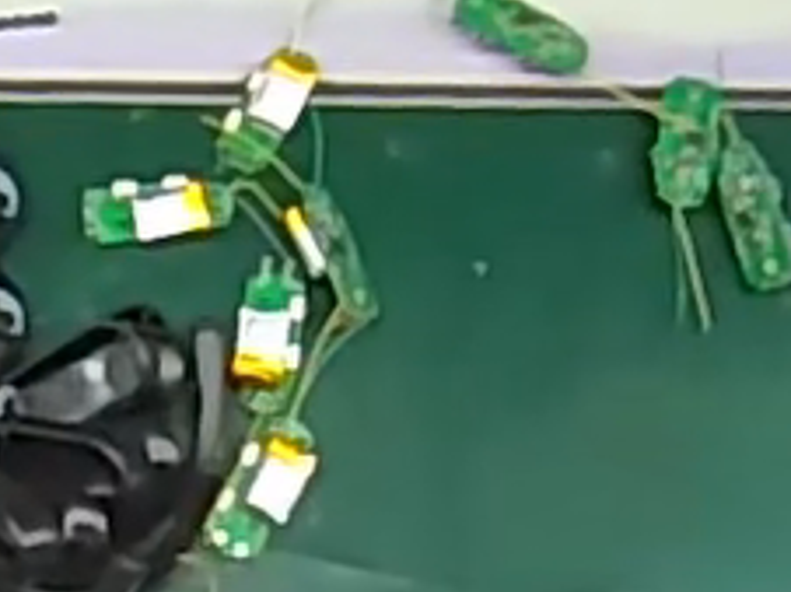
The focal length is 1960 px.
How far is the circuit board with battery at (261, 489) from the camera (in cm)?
36.4
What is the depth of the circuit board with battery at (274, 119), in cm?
39.0
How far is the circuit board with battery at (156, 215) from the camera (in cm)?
38.2
